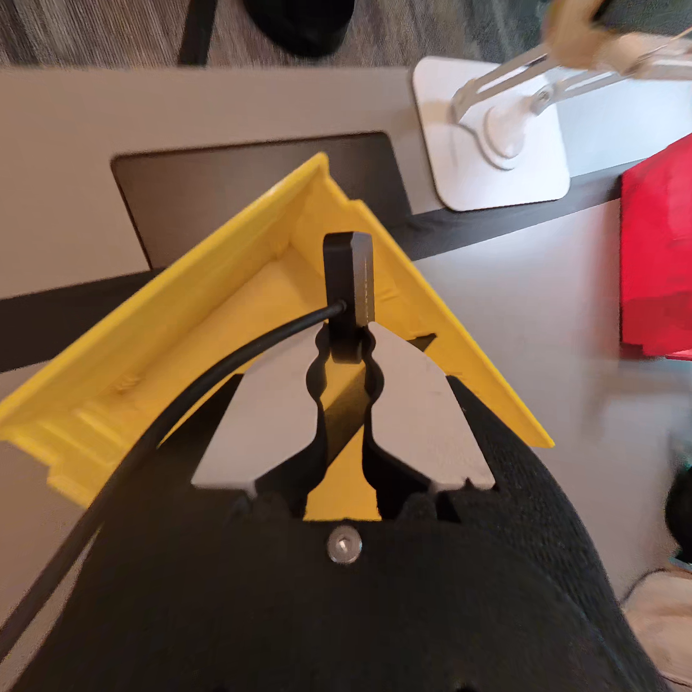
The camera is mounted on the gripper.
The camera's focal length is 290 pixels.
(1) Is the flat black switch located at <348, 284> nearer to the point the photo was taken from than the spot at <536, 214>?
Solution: Yes
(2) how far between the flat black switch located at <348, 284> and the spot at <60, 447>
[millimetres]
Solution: Best guess: 159 millimetres.
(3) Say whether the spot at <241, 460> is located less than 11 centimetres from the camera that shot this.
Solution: Yes
